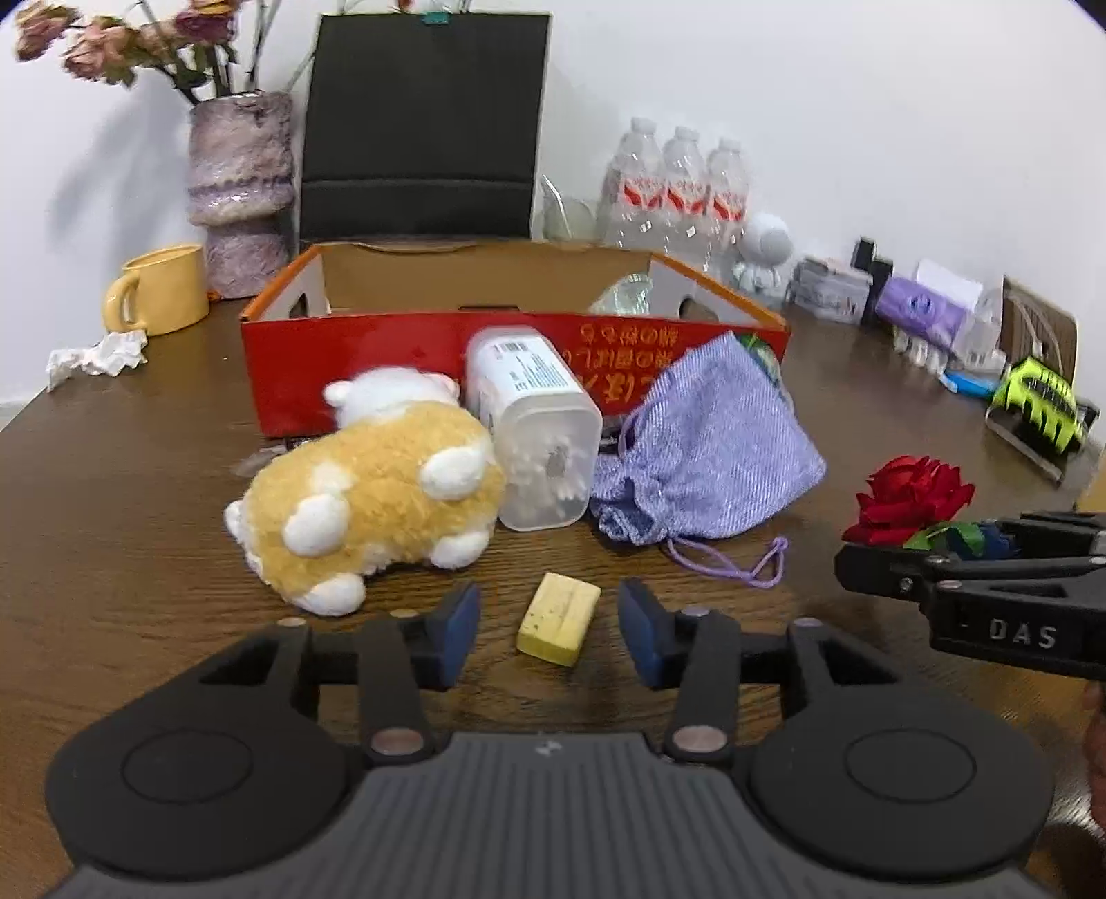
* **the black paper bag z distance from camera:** 45 centimetres
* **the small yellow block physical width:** 2 centimetres
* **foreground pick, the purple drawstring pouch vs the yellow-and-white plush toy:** the yellow-and-white plush toy
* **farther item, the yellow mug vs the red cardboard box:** the yellow mug
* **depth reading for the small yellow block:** 17 centimetres
